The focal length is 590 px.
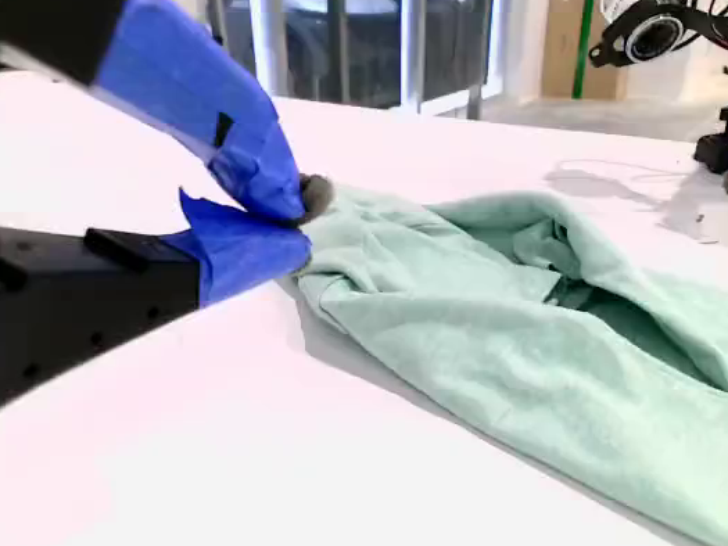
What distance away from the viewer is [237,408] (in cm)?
17.2

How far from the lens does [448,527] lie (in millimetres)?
135

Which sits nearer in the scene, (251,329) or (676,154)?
(251,329)

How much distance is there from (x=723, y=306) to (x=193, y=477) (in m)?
0.176

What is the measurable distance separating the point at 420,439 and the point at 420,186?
0.225m

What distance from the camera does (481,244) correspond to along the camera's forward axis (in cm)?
24.9

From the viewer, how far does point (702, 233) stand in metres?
0.278

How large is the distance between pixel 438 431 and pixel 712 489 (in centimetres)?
6.1

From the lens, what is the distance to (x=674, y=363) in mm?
174

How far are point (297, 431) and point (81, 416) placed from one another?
61mm

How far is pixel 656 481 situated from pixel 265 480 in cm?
8.9

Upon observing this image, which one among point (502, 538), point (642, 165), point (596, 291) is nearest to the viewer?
point (502, 538)

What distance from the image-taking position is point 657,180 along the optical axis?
1.153 feet

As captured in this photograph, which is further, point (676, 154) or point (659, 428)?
point (676, 154)

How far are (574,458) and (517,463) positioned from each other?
0.014 meters

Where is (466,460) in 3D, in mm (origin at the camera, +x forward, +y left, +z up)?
(152, -25, -51)

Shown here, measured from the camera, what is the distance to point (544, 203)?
234mm

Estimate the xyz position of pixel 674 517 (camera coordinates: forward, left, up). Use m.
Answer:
(0.131, -0.065, -0.056)

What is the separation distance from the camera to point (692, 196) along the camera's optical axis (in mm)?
325

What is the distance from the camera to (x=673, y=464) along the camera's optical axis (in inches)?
5.48

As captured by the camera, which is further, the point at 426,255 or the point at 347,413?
the point at 426,255

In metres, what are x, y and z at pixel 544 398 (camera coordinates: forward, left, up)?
(0.156, -0.046, -0.035)

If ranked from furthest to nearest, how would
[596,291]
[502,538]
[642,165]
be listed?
[642,165]
[596,291]
[502,538]
